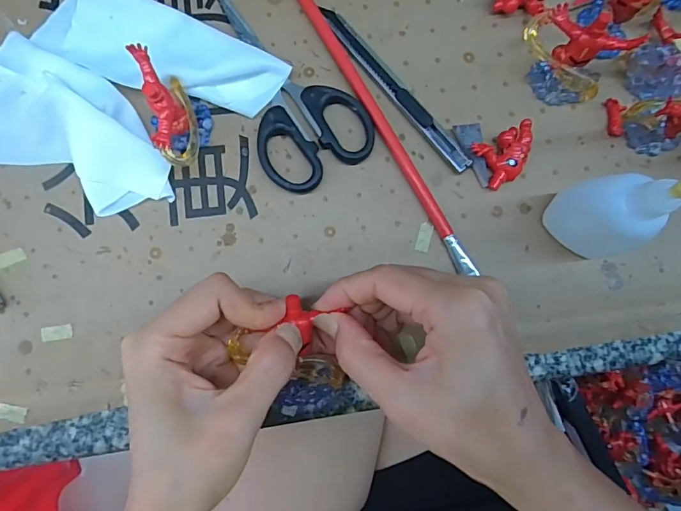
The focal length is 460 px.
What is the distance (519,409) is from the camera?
0.18 metres

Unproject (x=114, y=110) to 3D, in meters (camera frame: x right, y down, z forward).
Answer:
(-0.124, -0.080, 0.252)

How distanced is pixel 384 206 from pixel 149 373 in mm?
154

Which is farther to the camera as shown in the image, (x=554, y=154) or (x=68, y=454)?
(x=554, y=154)

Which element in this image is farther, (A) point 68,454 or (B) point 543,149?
(B) point 543,149

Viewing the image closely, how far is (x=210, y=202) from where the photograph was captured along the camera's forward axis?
0.26 m

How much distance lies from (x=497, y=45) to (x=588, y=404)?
389mm

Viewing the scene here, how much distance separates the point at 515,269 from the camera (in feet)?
0.88

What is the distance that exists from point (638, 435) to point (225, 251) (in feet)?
1.47

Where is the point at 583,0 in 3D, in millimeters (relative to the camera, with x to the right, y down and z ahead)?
(155, -163, 293)

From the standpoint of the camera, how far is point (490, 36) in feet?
0.96

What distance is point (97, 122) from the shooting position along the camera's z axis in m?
0.25

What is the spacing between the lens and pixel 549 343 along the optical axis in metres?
0.27

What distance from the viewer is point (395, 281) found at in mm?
201

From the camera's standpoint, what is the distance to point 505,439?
182mm

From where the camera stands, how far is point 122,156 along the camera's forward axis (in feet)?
0.82

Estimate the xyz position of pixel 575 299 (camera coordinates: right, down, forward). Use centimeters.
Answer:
(13.9, 2.6, 27.1)

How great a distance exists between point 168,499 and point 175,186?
6.31 inches

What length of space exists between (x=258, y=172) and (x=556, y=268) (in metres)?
0.18

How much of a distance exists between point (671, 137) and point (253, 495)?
36.3cm

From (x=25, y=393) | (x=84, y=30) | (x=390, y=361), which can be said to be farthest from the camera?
(x=84, y=30)

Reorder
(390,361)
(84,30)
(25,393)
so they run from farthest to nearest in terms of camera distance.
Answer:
(84,30) → (25,393) → (390,361)
